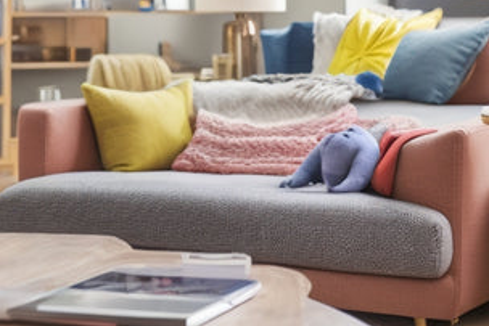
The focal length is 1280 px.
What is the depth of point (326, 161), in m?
3.988
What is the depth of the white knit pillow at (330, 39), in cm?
547.7
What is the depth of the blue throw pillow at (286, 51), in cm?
556.6
